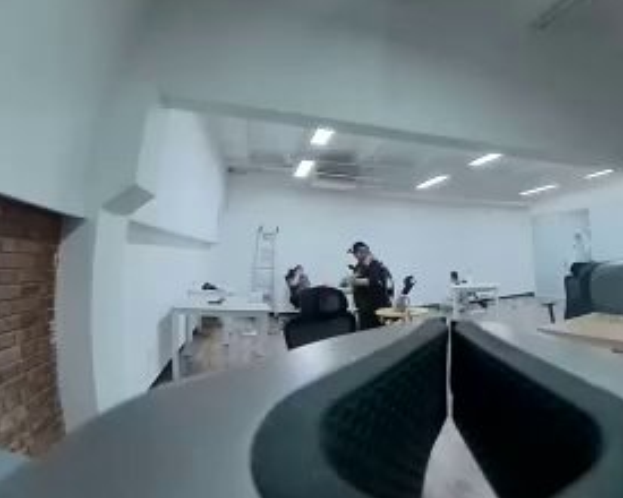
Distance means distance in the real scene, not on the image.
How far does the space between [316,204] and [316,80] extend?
4.474 m

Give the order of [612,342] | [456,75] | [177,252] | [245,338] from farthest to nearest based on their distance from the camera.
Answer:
[245,338] → [177,252] → [456,75] → [612,342]

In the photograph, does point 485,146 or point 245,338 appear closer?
point 485,146

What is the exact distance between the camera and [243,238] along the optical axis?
6624mm

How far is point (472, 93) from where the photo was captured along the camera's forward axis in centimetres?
214.9

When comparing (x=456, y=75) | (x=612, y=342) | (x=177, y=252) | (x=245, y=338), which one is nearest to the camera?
(x=612, y=342)

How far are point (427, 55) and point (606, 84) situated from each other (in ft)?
7.391

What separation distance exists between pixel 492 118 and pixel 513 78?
19.17 inches

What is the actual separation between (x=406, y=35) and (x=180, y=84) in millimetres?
1544

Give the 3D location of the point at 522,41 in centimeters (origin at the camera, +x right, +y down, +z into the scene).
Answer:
(174.4, -178.1, 219.1)

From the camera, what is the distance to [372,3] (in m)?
2.009

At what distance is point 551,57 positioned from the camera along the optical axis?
2236mm

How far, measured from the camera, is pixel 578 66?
2.292m

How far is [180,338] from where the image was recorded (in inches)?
182.21

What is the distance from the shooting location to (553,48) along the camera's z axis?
2.234m

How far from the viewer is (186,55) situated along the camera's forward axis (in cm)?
188.1

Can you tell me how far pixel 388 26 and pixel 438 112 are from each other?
0.733 meters

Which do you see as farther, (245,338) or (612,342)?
(245,338)

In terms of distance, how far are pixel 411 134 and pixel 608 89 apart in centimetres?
250.8

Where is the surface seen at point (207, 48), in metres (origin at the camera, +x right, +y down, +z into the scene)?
(-0.692, -1.128, 1.895)

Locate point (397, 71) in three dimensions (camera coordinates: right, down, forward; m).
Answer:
(0.528, -1.199, 2.068)

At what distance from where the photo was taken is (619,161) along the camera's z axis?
94.50 inches

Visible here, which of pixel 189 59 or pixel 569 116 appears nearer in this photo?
pixel 189 59
